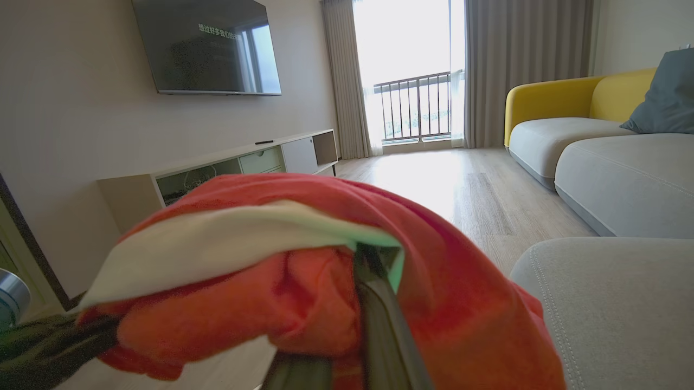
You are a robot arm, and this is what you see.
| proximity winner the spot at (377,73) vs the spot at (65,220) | the spot at (65,220) |
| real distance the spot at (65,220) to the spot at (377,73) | 11 feet |
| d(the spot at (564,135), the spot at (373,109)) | 8 feet |
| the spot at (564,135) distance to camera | 5 feet |
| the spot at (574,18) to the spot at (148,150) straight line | 12 feet |
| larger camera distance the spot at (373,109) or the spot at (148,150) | the spot at (373,109) |
